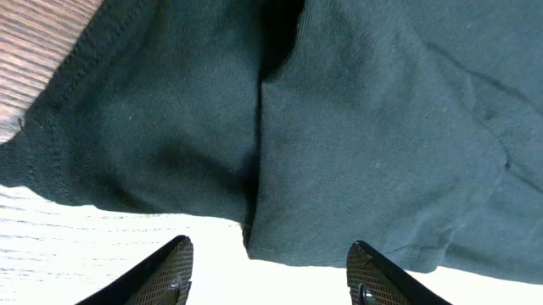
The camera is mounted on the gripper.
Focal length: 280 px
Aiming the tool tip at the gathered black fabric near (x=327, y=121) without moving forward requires 27 millimetres to the right and 27 millimetres up.
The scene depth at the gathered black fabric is 133 millimetres.
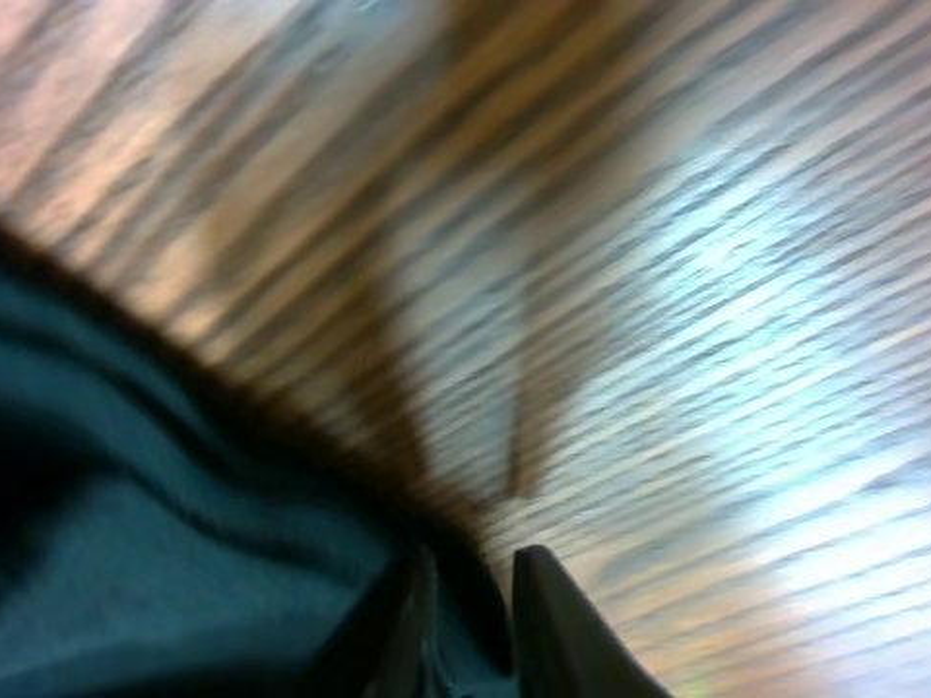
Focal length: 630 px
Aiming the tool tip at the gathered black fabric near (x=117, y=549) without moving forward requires 55 millimetres to the left and 1 millimetre up.
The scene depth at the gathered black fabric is 98 millimetres.
